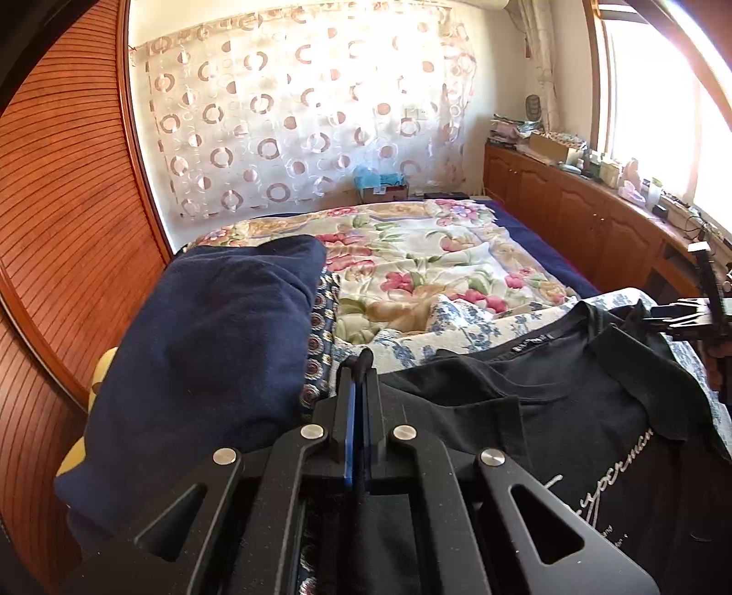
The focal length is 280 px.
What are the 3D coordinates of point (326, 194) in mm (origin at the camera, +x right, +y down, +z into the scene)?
(-208, -754, 1738)

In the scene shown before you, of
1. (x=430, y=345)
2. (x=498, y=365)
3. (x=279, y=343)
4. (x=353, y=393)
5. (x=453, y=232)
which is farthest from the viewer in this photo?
(x=453, y=232)

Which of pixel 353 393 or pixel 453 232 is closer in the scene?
pixel 353 393

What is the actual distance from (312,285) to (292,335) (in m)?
0.049

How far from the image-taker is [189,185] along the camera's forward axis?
147.6cm

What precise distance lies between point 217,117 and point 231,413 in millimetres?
1833

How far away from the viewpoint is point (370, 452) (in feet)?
0.231

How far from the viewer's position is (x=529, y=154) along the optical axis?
1.293m

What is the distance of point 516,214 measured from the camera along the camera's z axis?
1.590 metres

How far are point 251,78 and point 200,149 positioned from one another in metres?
0.544

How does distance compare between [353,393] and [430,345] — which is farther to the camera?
[430,345]

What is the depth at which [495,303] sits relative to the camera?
641mm

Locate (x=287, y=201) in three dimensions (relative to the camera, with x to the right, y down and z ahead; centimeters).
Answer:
(-46.6, -70.5, 171.7)

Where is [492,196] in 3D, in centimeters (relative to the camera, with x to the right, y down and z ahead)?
(98.3, -82.9, 178.5)

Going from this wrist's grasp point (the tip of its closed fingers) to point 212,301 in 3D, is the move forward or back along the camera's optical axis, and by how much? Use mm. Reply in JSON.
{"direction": "forward", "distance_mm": 21}

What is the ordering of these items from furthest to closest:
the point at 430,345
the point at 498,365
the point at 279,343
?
the point at 430,345
the point at 498,365
the point at 279,343

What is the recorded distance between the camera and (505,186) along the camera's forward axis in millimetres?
1606

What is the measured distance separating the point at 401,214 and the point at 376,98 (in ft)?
3.088

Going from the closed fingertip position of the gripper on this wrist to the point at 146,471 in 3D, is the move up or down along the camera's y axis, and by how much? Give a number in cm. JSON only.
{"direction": "down", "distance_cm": 4.2}

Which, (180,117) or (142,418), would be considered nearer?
(142,418)

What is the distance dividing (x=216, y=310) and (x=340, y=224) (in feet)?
3.164

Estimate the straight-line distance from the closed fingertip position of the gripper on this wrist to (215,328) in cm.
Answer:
7.9

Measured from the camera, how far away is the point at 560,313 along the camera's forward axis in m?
0.273

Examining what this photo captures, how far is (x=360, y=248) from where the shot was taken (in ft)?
2.965

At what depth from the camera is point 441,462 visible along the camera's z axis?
62mm

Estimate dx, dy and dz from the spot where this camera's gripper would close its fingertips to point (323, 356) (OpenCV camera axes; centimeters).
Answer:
(-2.3, -0.4, 5.4)

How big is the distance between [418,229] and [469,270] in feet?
1.011
